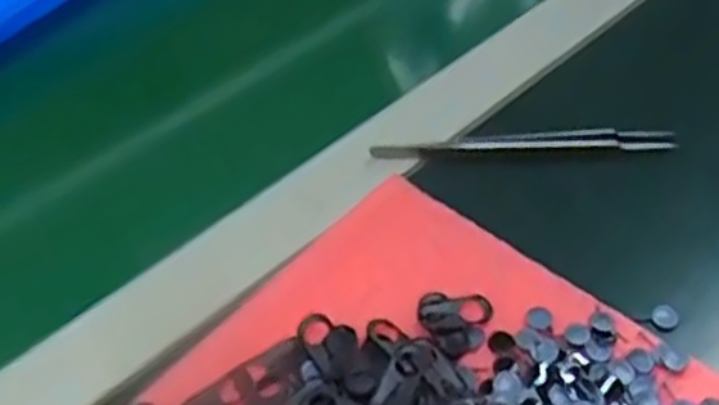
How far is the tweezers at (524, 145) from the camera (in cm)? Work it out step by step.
Opposite edges: (370, 147), (675, 138)
True span across the line of sight ~ 15.5 cm
Span in the image = sqrt((675 - 370)**2 + (147 - 138)**2) = 305 px
Focal length ~ 870 px
Depth = focal length * true span / span in the image = 870 * 15.5 / 305 = 44.2 cm
